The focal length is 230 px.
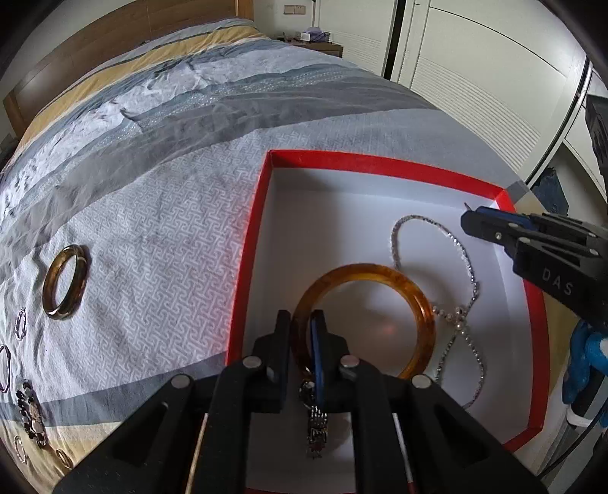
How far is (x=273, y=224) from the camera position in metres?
0.154

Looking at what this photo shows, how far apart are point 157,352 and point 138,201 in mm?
133

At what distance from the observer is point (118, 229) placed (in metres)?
0.155

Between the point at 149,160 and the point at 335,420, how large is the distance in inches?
11.15

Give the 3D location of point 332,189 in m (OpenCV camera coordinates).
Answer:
(0.024, -0.050, 0.171)

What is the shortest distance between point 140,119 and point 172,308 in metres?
0.350

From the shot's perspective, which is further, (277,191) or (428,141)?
(428,141)

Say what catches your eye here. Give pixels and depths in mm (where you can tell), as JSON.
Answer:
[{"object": "red box", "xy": [379, 160], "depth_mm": 146}, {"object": "silver chain necklace", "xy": [459, 325]}, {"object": "amber bangle", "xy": [414, 304]}, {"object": "beaded bracelet", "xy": [32, 413]}, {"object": "brown bangle", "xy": [65, 280]}]

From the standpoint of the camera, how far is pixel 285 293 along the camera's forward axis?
136 mm

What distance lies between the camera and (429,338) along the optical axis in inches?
4.17

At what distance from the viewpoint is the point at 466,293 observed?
0.140 meters

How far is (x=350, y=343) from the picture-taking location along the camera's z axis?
12.6cm

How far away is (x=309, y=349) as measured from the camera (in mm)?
108

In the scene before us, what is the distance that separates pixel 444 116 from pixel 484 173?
154mm

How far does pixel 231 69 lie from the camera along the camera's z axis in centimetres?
40.0

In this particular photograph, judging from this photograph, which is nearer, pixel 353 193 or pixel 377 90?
pixel 353 193

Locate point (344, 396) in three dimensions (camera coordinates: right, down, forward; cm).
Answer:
(1.4, 4.5, 6.4)

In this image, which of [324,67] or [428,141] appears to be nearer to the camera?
[428,141]
